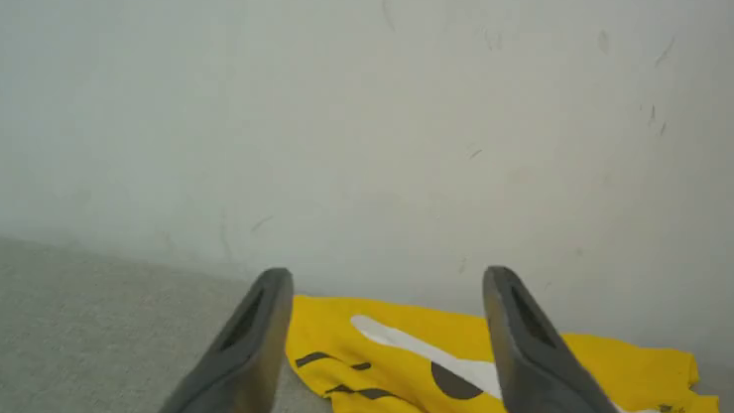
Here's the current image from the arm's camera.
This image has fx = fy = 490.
Input: Please tell me the depth of the spot at x=436, y=260 as seen from the camera.
a) 54.8 cm b) 31.0 cm c) 17.5 cm
Output: a) 54.8 cm
Input: Taking the spot at x=500, y=305 as the closer one, how much farther is the spot at x=179, y=183?
a) 42.4 cm b) 101.9 cm c) 65.7 cm d) 158.0 cm
Output: a) 42.4 cm
Input: How much is the distance from the spot at x=179, y=183 to the spot at x=436, y=260?
a) 28.1 cm b) 14.3 cm c) 7.3 cm
Output: a) 28.1 cm
